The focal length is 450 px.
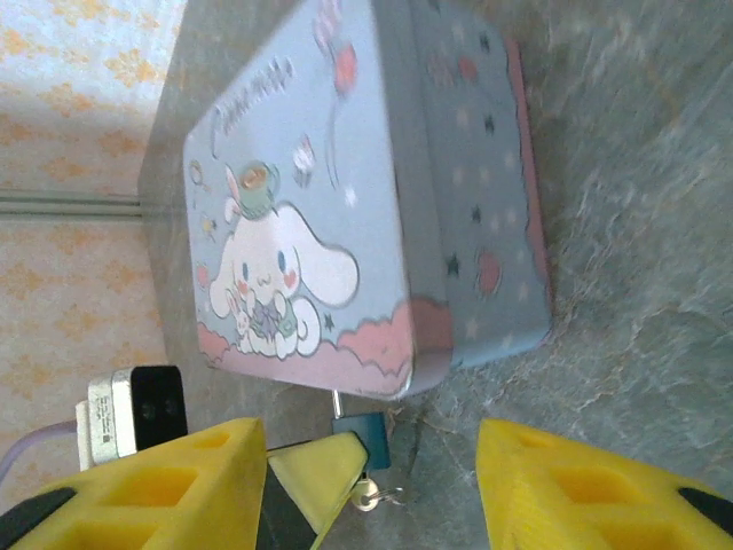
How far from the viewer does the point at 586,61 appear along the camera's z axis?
14.9 centimetres

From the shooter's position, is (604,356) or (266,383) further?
(266,383)

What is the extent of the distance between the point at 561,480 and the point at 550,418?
0.107 m

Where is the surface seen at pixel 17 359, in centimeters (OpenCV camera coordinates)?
(-47.8, 11.9, 60.0)

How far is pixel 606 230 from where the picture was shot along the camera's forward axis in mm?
147

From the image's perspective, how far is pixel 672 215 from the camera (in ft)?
0.433

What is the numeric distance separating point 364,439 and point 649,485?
150 millimetres

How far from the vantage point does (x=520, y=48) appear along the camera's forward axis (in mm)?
168

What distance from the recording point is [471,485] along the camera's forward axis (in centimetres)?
19.8

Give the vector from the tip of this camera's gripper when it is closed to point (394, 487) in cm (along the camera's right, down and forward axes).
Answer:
(1.2, 8.2, 14.7)

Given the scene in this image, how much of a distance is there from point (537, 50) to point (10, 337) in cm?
73.0

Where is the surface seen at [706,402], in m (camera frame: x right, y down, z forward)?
(0.096, 0.038, 0.128)

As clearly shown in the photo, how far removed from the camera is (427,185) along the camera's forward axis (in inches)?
4.91

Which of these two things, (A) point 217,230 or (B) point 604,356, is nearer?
(B) point 604,356

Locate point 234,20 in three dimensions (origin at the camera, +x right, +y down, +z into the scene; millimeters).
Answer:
(-115, -212, 374)

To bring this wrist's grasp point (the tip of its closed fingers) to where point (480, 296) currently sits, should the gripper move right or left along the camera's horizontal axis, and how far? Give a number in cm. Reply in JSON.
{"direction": "right", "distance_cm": 3.2}

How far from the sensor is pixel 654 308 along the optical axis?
137 millimetres

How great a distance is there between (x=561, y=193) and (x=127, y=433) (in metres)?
0.204

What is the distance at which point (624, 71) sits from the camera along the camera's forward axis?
0.140 meters

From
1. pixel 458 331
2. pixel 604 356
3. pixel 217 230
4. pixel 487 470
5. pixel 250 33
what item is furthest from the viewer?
pixel 250 33

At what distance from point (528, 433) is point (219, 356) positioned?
178 millimetres

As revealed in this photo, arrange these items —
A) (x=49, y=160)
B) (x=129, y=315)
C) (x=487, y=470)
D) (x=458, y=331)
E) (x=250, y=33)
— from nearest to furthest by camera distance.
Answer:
(x=487, y=470), (x=458, y=331), (x=250, y=33), (x=49, y=160), (x=129, y=315)

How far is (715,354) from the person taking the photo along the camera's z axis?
0.126 metres

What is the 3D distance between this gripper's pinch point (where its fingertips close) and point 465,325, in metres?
0.048

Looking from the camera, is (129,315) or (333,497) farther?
(129,315)

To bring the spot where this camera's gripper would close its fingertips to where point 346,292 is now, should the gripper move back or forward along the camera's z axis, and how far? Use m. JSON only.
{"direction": "forward", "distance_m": 0.044}

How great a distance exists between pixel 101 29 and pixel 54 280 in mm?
379
